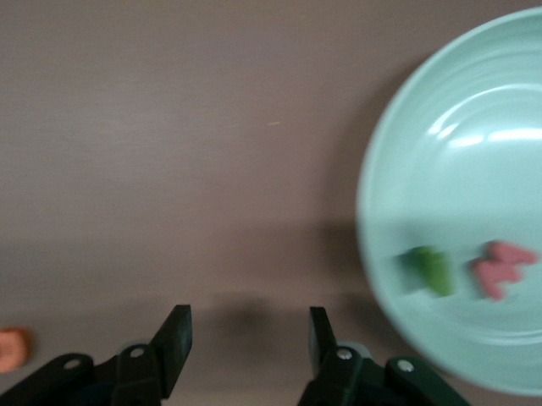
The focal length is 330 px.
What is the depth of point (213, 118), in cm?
19.1
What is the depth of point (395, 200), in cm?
18.3
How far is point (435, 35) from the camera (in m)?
0.186
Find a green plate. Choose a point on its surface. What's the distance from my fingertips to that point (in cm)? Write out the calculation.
Where the fingertips would meet: at (251, 323), depth ~ 16.4 cm
Green plate: at (450, 179), depth ~ 18.6 cm
Forward = object depth - fingertip depth = 18.6 - 16.4 = 2.2 cm
Right of the fingertips ~ 11.2 cm
Down from the fingertips ~ -7.4 cm
Distance = sqrt(forward**2 + right**2 + down**2) = sqrt(2.2**2 + 11.2**2 + (-7.4)**2) = 13.6 cm
